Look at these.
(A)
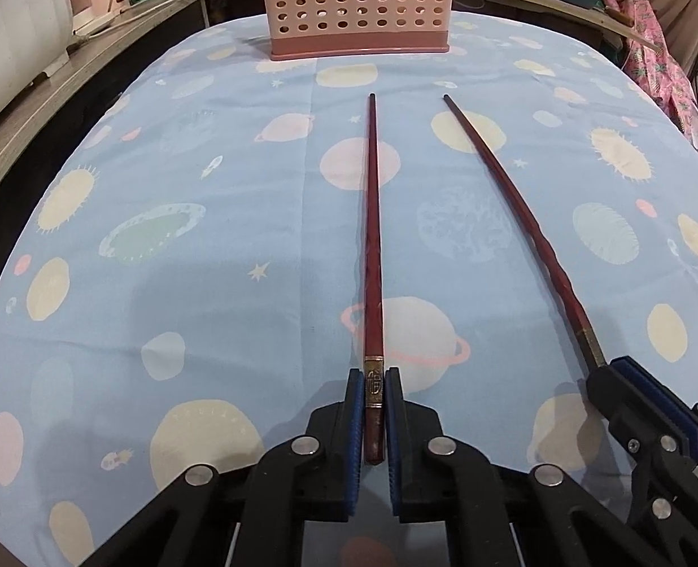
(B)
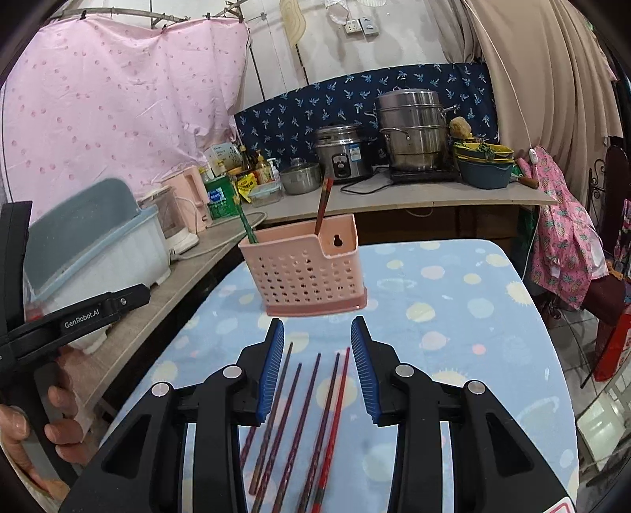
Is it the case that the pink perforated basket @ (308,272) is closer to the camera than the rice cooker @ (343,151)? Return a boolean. true
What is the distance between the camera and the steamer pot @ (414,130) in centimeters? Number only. 73.1
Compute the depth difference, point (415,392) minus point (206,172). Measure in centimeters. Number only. -104.5
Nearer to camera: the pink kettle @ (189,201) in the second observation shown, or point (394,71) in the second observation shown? pink kettle @ (189,201) in the second observation shown
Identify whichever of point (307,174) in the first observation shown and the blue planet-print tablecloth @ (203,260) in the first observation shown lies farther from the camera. point (307,174) in the first observation shown
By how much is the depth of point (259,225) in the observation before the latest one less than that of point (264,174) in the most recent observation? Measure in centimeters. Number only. 100.7
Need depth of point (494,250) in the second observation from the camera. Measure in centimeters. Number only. 43.2
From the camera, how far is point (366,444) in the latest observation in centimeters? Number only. 20.8
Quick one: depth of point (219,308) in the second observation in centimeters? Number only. 49.9
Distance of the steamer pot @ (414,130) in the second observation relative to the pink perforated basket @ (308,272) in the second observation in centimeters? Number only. 70.9
